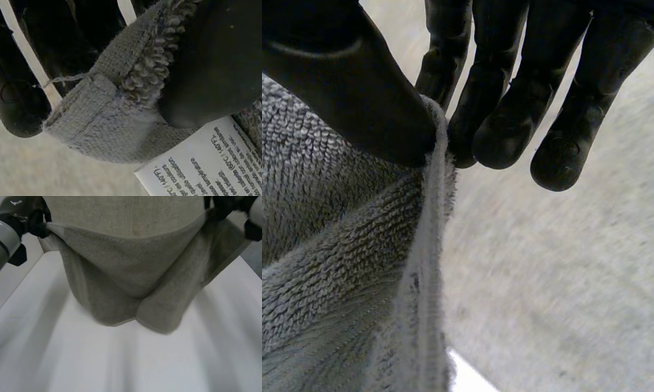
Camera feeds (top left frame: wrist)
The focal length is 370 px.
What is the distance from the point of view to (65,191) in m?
0.596

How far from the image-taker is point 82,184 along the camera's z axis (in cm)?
60.2

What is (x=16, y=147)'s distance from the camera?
0.588 m

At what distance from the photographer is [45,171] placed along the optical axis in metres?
0.593

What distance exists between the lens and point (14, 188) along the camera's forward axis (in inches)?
22.93

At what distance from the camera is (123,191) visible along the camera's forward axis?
613 mm
